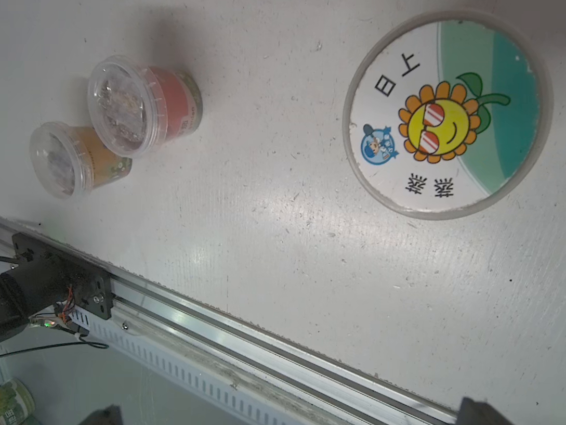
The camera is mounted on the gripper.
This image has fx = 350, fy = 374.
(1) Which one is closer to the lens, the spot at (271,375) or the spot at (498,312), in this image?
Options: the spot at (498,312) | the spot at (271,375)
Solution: the spot at (498,312)
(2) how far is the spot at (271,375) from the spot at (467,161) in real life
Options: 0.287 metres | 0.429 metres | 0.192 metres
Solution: 0.287 metres
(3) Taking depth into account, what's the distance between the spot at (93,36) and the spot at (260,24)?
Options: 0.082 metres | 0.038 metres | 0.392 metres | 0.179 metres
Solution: 0.179 metres
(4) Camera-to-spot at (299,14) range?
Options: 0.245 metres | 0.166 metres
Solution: 0.245 metres
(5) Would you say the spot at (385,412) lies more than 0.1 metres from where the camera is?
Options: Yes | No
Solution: Yes
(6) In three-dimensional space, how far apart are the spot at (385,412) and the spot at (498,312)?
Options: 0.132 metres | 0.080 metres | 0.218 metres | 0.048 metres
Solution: 0.132 metres
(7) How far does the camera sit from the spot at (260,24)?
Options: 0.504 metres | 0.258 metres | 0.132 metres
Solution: 0.258 metres
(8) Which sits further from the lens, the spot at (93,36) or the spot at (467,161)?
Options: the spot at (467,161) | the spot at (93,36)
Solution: the spot at (93,36)
